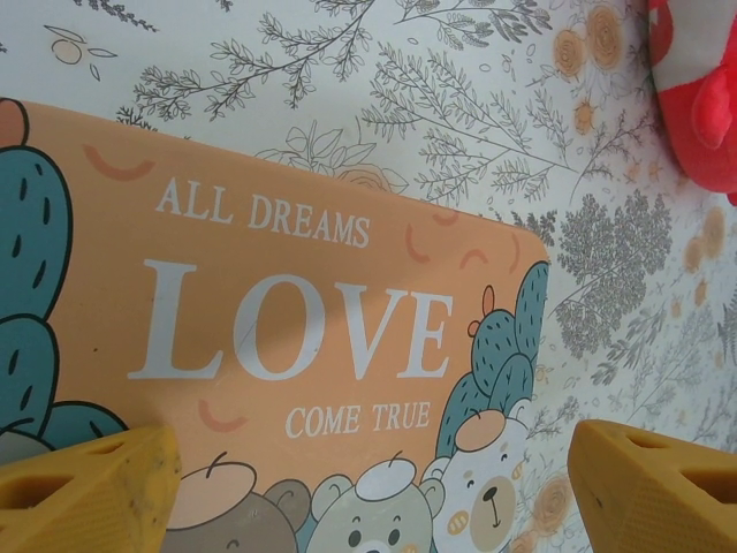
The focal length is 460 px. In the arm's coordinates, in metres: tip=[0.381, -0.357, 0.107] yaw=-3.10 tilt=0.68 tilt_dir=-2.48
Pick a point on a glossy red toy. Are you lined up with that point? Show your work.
Glossy red toy: at (692, 31)
Going straight down, the gripper lands at: (322, 412)
Error right in the picture ~ 0.264 m
Error up in the picture ~ 0.163 m
Picture right, in the arm's axes = (cos(yaw), sin(yaw)) = (cos(-3.10), sin(-3.10)) = (-0.999, -0.042)
Picture up, in the arm's axes = (-sin(yaw), cos(yaw)) = (0.042, -0.999)
Move = error right * picture right + error up * picture up = 0.264 * (-0.999, -0.042) + 0.163 * (0.042, -0.999) = (-0.257, -0.174) m
Goal = tip + move = (0.381, -0.357) + (-0.257, -0.174) = (0.124, -0.531) m
Distance to move = sqrt((-0.257)**2 + (-0.174)**2) = 0.310 m
Lined up (within 0.02 m)? 0.310 >= 0.02, so no
